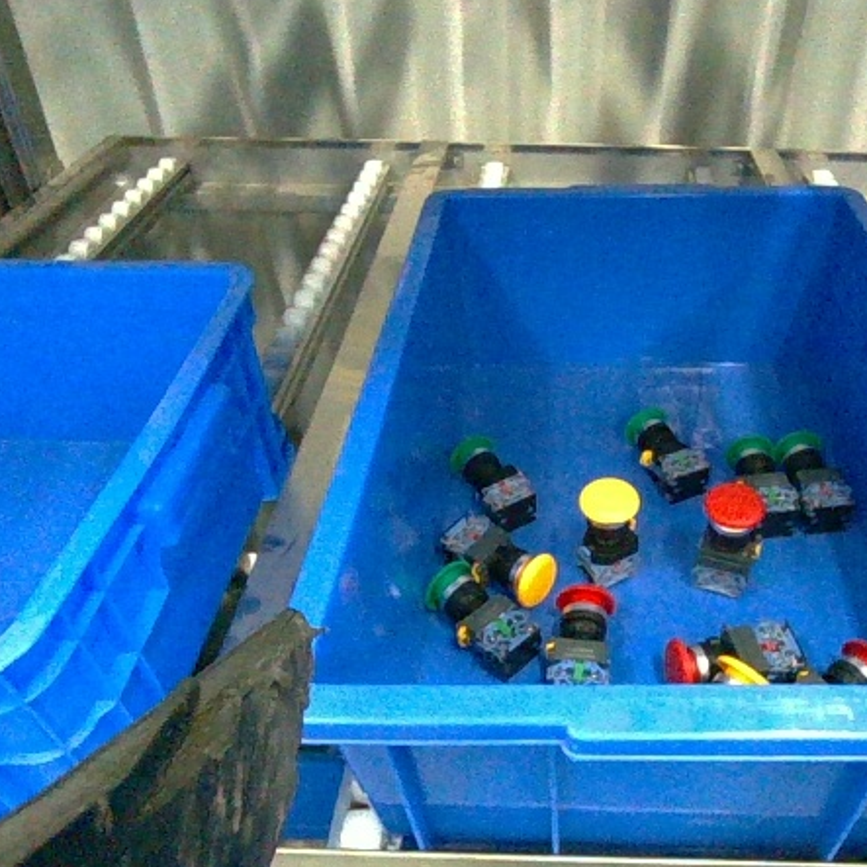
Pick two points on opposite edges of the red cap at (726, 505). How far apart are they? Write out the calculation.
Actual span ≈ 4.0 cm
Edge pixels: (705, 505), (764, 505)
Apparent span = 764 − 705 = 59 px
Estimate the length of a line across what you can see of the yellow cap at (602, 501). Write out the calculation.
Actual span ≈ 4.0 cm
Edge pixels: (580, 501), (638, 501)
Apparent span = 638 − 580 = 58 px
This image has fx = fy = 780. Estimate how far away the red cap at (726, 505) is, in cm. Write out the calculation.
Distance = focal length × actual span ÷ apparent span = 780 × 4.0 ÷ 59 = 52.9 cm
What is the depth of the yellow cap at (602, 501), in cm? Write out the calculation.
Distance = focal length × actual span ÷ apparent span = 780 × 4.0 ÷ 58 = 53.8 cm
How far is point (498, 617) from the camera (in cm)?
50.1
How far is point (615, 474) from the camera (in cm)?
64.2
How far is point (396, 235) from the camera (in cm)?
89.7
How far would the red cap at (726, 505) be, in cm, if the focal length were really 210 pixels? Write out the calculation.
Distance = focal length × actual span ÷ apparent span = 210 × 4.0 ÷ 59 = 14.2 cm
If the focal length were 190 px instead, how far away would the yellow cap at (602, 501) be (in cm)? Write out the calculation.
Distance = focal length × actual span ÷ apparent span = 190 × 4.0 ÷ 58 = 13.1 cm
